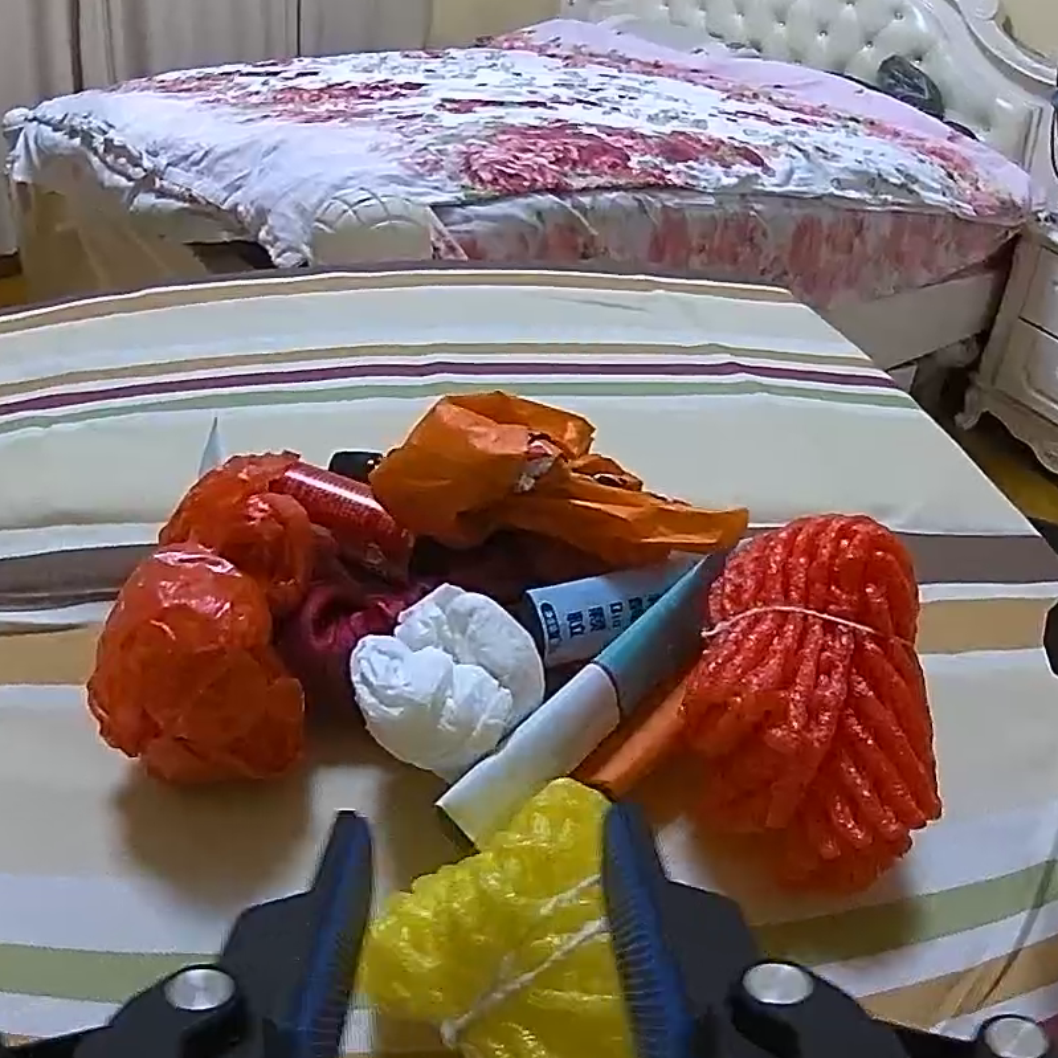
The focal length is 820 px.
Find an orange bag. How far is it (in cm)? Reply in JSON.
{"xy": [191, 690], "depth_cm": 15.1}
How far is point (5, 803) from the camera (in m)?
0.17
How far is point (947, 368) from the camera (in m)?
1.58
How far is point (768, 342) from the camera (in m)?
0.38
